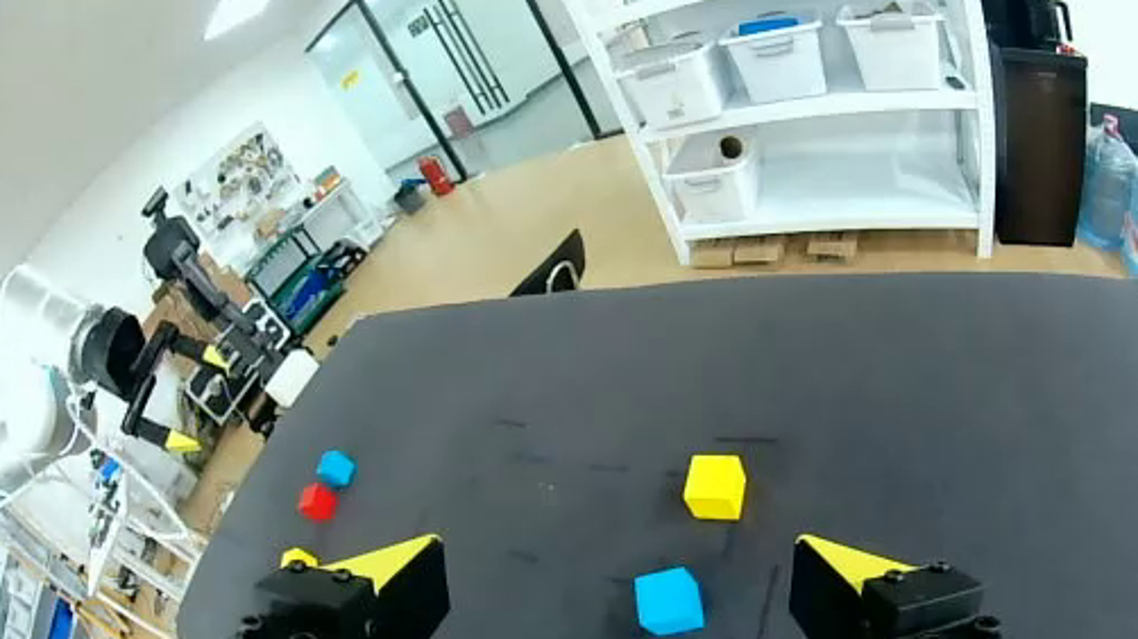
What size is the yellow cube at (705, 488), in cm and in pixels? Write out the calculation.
Actual span ~ 3.6 cm
Opposite edges: (685, 488), (744, 488)
Apparent span = 744 - 685 = 59 px
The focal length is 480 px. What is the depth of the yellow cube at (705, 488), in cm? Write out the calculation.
Distance = focal length * actual span / apparent span = 480 * 3.6 / 59 = 29.3 cm
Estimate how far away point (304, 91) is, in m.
3.430
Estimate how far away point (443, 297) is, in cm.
253.1
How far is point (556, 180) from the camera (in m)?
3.124
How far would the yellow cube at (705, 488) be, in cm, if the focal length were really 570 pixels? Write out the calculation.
Distance = focal length * actual span / apparent span = 570 * 3.6 / 59 = 34.8 cm
